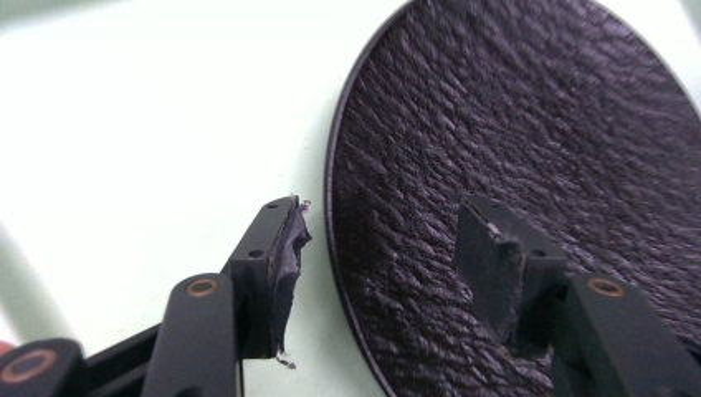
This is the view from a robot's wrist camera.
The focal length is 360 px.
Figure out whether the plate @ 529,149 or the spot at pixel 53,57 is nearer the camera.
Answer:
spot at pixel 53,57
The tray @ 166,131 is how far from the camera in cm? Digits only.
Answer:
13.0
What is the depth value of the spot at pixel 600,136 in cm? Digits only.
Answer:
18.4
